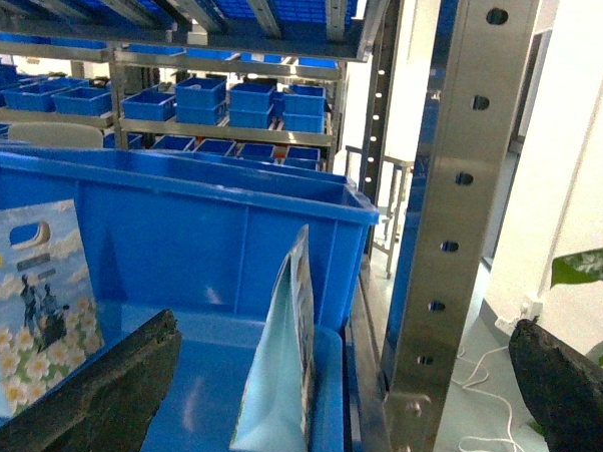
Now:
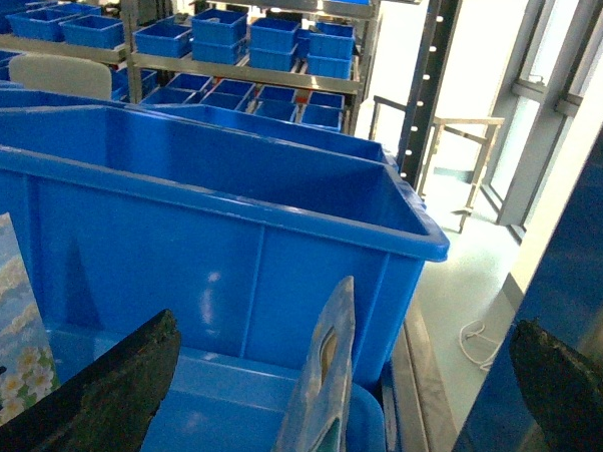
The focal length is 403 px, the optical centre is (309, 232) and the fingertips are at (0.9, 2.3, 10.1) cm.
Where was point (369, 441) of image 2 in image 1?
[330, 358]
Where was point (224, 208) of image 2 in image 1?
[219, 194]
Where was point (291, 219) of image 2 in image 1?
[268, 200]
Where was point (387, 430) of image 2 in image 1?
[345, 353]
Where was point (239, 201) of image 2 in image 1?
[230, 190]
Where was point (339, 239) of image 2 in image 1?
[301, 212]
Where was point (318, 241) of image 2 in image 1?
[287, 216]
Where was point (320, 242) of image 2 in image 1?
[288, 216]
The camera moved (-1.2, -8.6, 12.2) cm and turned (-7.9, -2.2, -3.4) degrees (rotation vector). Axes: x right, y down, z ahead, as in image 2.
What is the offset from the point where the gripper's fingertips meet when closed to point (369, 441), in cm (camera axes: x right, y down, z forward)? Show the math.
Same point in image 1: (330, 358)
Lens distortion: small
Without the rotation = (330, 358) rotated by (7.9, 2.2, 3.4) degrees = (339, 301)
Parallax in y = 301 − 441 = -140 px
Pixels from centre = 301 − 232 = 69 px
Depth = (focal length × move down − pixels from centre × move ahead) / parallax = (403 × (-8.6) − 69 × 12.2) / (-140) = (-3465.8 − 841.8) / (-140) = -4307.6 / (-140) = 30.8 cm
Right of the camera = (x − centre x) × depth / focal length = (369 − 309) × 30.8 / 403 = 4.6 cm
Down from the camera = (y − centre y) × depth / focal length = (441 − 232) × 30.8 / 403 = 16.0 cm
Offset = (right, down, depth) − fingertips = (4.6, 16.0, 30.8) − (0.9, 2.3, 10.1) = (3.7, 13.7, 20.7) cm
Between the fingers? no
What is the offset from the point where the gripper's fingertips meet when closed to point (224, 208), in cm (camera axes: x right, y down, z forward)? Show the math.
Same point in image 1: (219, 194)
Lens distortion: small
Without the rotation = (219, 194) rotated by (7.9, 2.2, 3.4) degrees = (237, 132)
Parallax in y = 132 − 208 = -76 px
Pixels from centre = 132 − 232 = -100 px
Depth = (focal length × move down − pixels from centre × move ahead) / parallax = (403 × (-8.6) − (-100) × 12.2) / (-76) = (-3465.8 − (-1220)) / (-76) = -2245.8 / (-76) = 29.6 cm
Right of the camera = (x − centre x) × depth / focal length = (224 − 309) × 29.6 / 403 = -6.2 cm
Down from the camera = (y − centre y) × depth / focal length = (208 − 232) × 29.6 / 403 = -1.8 cm
Offset = (right, down, depth) − fingertips = (-6.2, -1.8, 29.6) − (0.9, 2.3, 10.1) = (-7.1, -4.1, 19.5) cm
Between the fingers? no
